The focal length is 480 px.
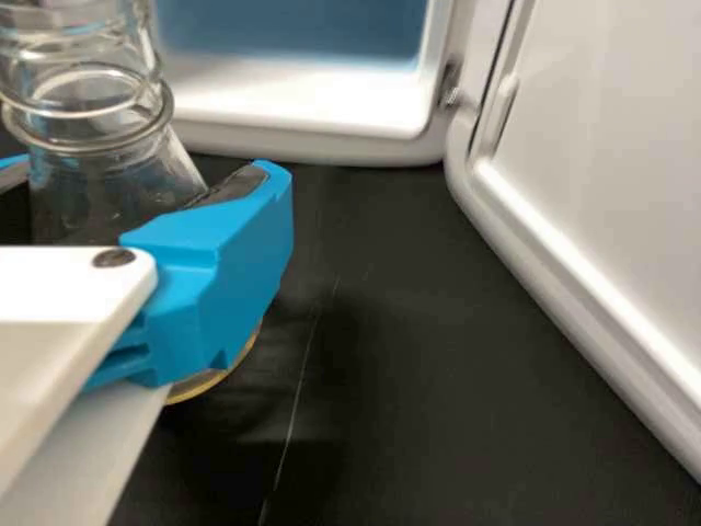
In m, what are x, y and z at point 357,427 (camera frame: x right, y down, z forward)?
(0.005, 0.074, 0.214)

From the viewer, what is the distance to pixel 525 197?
0.859ft

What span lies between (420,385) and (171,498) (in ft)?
0.384

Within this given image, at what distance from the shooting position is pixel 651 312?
21.0cm

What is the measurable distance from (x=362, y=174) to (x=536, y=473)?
0.700 feet

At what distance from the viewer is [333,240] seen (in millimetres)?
292

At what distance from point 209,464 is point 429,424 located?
0.097m

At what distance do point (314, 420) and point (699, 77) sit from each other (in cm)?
20.0

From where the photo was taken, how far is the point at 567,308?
24.4cm

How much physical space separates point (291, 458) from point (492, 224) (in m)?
0.173

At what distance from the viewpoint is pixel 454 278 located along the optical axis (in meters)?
0.276

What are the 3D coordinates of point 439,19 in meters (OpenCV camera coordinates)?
(0.054, -0.142, 0.280)

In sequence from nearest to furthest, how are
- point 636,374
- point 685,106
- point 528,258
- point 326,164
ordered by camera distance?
point 685,106
point 636,374
point 528,258
point 326,164

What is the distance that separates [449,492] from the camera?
0.197 metres

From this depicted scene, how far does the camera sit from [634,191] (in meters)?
0.203

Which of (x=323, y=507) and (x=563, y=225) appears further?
(x=563, y=225)

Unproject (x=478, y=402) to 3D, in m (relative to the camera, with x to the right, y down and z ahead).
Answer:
(0.062, 0.065, 0.224)

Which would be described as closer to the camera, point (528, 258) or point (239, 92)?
point (528, 258)

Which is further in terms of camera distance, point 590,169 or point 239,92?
point 239,92

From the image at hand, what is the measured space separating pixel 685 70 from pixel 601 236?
76mm

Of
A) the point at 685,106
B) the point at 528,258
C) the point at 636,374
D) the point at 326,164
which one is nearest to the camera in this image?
the point at 685,106

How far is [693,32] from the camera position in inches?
6.55

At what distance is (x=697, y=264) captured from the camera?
0.186 metres
